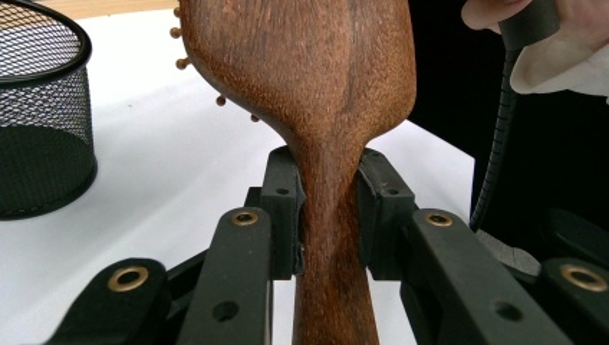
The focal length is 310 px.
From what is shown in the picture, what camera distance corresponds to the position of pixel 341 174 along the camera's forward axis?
0.094 m

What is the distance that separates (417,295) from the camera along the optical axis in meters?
0.071

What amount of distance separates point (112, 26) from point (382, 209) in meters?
0.434

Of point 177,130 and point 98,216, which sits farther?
point 177,130

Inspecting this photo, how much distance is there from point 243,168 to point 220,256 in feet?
0.762

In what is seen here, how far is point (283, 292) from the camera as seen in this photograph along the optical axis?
0.713 ft

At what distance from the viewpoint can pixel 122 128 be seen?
26.8cm

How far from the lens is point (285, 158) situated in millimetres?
102

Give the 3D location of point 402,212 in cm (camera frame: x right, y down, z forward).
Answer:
(2.4, 1.0, 7.7)

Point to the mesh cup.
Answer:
(43, 122)

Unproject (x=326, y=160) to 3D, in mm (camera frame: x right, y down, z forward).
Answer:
(7, -4, 95)

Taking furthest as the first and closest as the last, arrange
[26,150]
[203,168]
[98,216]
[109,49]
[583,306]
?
[109,49] > [203,168] > [98,216] > [26,150] > [583,306]

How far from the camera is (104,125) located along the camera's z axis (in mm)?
264

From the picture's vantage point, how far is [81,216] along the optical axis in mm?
202

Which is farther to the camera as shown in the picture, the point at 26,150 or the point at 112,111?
the point at 112,111

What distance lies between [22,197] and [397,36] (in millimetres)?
220

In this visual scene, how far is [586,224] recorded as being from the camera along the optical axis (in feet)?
1.157

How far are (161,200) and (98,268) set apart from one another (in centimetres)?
6.2
